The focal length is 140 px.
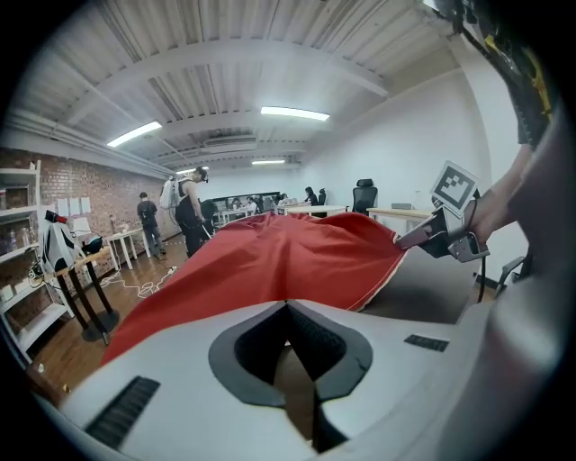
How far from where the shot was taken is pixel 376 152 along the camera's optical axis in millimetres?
2105

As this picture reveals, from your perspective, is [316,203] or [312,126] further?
[316,203]

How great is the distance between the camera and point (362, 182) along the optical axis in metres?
2.509

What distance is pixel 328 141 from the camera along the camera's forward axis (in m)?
3.354

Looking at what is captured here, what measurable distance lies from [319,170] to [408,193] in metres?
2.874

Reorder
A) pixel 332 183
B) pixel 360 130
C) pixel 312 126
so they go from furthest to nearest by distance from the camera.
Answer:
pixel 332 183 > pixel 312 126 > pixel 360 130

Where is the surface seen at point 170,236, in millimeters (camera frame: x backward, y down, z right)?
(-4258, 238, -4514)

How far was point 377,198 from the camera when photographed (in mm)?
2342

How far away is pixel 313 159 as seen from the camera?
14.129ft

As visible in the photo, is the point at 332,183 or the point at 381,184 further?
the point at 332,183

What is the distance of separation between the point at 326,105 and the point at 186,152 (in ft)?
12.913

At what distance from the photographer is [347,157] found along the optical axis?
286.5 cm

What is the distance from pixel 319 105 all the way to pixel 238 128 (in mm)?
2096

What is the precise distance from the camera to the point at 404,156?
161.5cm

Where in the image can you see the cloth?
[270, 261]

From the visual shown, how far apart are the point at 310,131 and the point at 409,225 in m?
3.655

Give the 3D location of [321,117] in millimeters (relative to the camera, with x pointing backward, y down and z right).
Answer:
(-1956, -1991, 592)

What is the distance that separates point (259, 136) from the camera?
3.614 m
